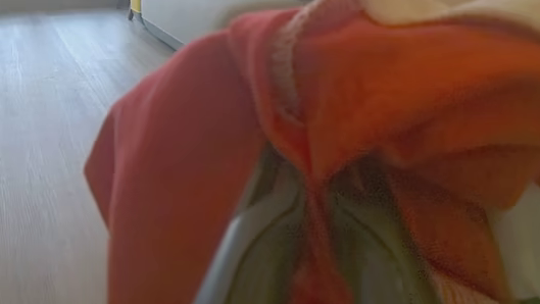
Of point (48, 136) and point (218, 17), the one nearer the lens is point (48, 136).
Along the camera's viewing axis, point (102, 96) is 192 centimeters out.
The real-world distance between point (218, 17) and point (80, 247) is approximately 104 centimeters.
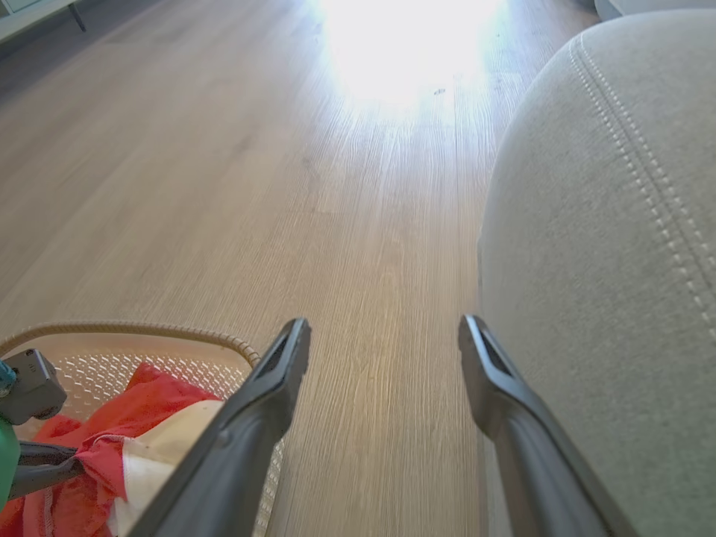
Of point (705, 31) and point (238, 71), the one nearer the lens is point (705, 31).
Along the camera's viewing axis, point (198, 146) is 85 centimeters out.
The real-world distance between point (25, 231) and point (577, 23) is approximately 160 centimeters.
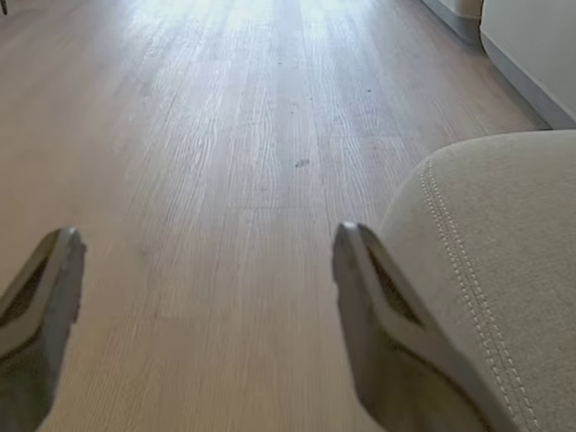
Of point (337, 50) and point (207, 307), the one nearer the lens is point (207, 307).
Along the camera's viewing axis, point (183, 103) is 155 centimeters out.
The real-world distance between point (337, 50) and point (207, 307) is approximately 118 centimeters.
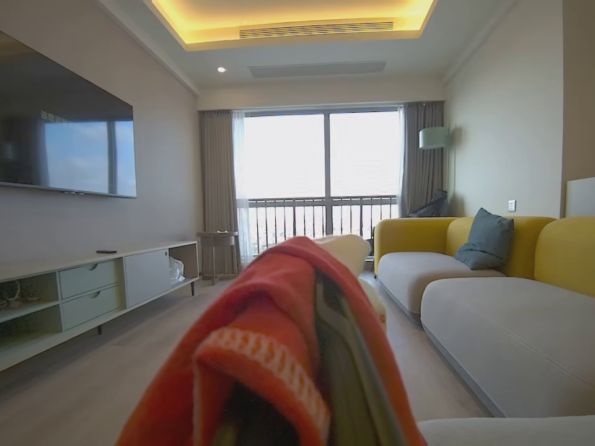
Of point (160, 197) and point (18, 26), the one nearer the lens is point (18, 26).
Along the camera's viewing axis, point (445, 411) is 105 centimeters out.
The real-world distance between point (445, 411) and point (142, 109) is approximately 283 centimeters.
